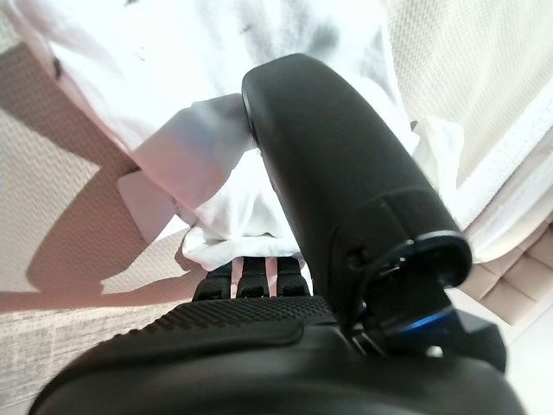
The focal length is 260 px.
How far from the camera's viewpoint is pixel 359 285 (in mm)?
51

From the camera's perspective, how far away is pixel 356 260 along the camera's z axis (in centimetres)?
5.0

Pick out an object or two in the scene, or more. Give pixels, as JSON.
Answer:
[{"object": "white cloth", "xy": [216, 130]}]

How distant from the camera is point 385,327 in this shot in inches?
1.92
